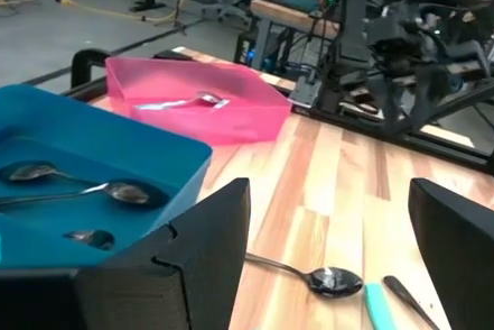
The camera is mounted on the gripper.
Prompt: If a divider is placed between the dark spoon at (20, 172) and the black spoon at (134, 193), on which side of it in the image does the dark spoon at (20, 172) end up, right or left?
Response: left

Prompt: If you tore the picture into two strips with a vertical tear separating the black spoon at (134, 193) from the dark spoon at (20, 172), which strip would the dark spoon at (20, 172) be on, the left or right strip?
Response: left

